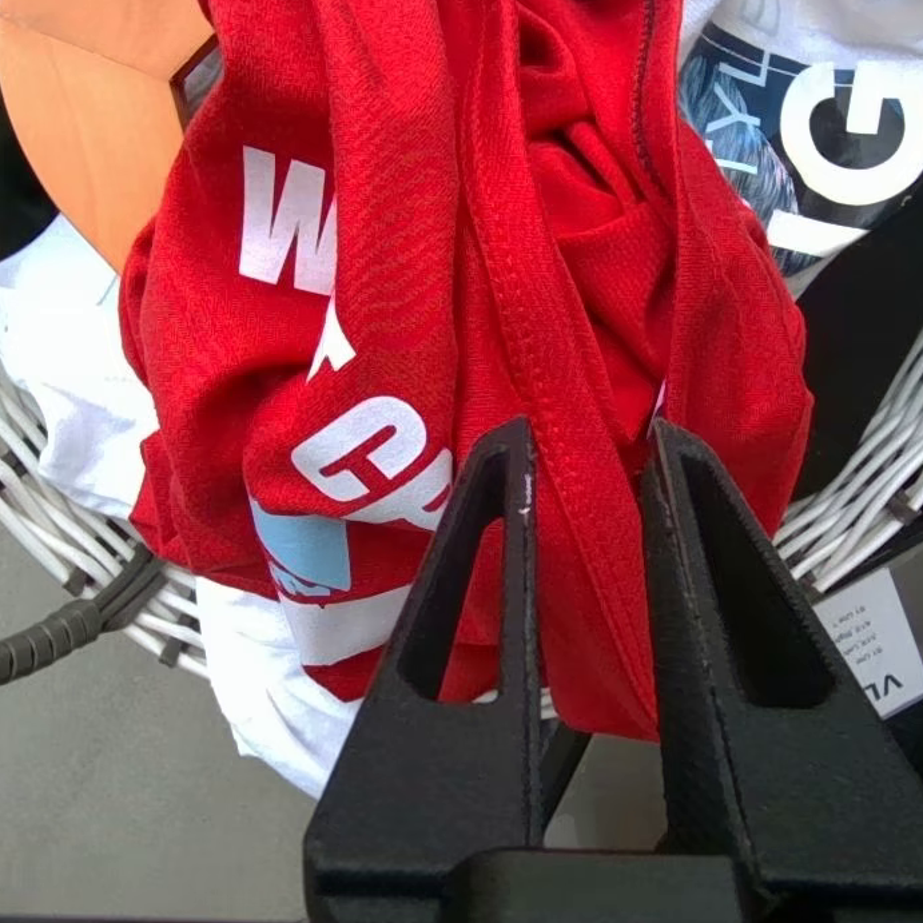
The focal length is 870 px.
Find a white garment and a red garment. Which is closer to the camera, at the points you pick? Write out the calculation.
White garment: pixel (50, 289), depth ≈ 25.6 cm
Red garment: pixel (560, 293), depth ≈ 15.4 cm
Compare the depths: 15.4 < 25.6
Answer: red garment
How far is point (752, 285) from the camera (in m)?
0.18
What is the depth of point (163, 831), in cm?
72.3
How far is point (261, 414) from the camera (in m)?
0.16
